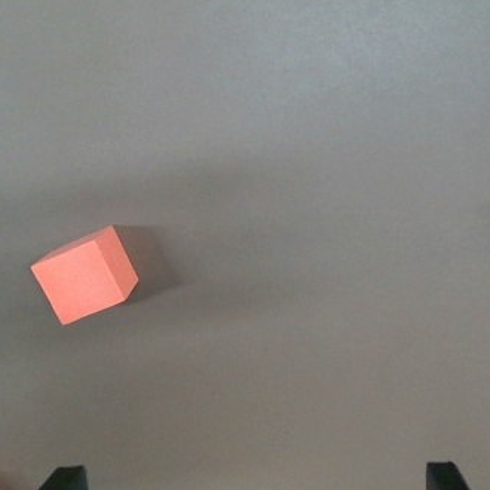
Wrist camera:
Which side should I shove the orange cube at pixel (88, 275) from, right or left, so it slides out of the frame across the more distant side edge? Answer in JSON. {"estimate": "left"}
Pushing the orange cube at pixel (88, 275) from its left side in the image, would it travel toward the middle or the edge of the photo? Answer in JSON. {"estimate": "the middle"}
